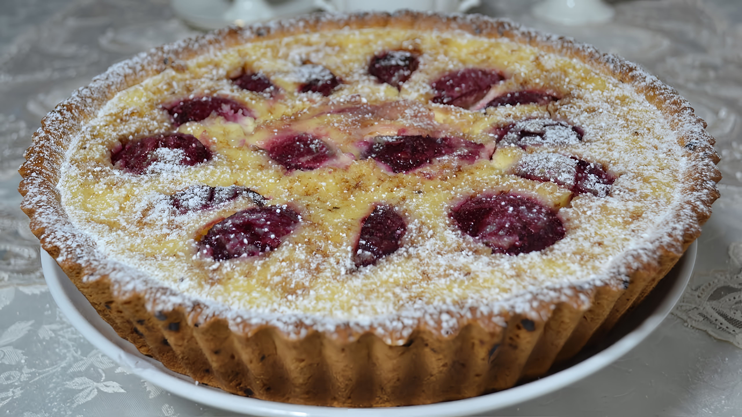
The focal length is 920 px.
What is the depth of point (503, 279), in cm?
28.9
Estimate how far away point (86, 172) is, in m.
0.340
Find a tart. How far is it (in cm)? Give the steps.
Location: (368, 203)
Edges: (25, 208), (716, 193)
Apparent size = sqrt((716 - 25)**2 + (208 - 193)**2) = 691 px
Real size ~ 24.1 cm
Depth = focal length * real size / apparent size = 920 * 24.1 / 691 = 32.1 cm
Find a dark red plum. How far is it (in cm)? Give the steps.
Location: (418, 151)
Edges: (360, 154), (484, 147)
Apparent size = sqrt((484 - 360)**2 + (154 - 147)**2) = 124 px
Real size ~ 4.7 cm
Depth = focal length * real size / apparent size = 920 * 4.7 / 124 = 34.9 cm
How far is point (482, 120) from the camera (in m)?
0.369
